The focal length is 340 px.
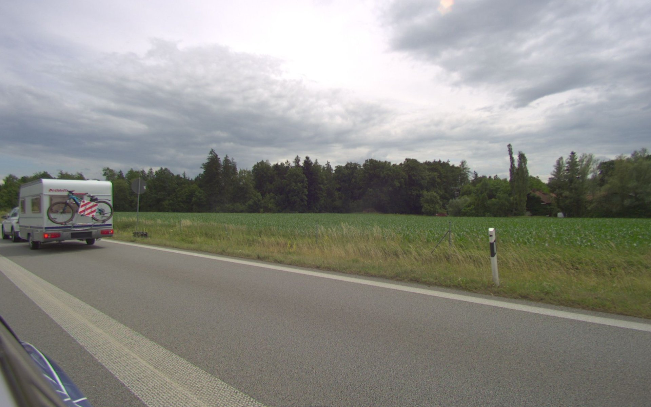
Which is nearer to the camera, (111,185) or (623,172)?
(111,185)

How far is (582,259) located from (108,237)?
14.2 metres

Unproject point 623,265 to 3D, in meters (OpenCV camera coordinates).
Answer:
(7.77, 1.56, 8.66)

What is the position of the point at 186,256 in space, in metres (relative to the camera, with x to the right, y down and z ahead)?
(-4.12, 1.61, 10.43)

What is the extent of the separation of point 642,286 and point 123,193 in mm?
14097

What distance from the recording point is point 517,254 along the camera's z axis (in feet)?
36.0

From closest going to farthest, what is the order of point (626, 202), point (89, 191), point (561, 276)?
point (561, 276), point (89, 191), point (626, 202)

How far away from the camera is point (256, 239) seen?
1864 centimetres

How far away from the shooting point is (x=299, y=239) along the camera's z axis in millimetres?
19730

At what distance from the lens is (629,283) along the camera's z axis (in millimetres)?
7005

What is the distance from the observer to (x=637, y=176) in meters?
71.7

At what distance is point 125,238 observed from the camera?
11.2m

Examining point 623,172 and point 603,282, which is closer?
point 603,282

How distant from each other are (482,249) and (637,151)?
9011 cm

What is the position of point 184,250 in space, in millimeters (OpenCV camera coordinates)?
(-4740, 1616, 11781)

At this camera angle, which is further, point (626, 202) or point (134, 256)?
point (626, 202)

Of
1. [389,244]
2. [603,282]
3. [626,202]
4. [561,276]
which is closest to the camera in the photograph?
[603,282]

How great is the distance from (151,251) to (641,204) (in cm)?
9661

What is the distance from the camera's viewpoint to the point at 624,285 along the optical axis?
6954 mm

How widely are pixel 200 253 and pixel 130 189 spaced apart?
10.9 feet

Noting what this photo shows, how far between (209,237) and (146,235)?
15.8 ft

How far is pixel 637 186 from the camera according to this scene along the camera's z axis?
71092mm

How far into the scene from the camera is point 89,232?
10.5m
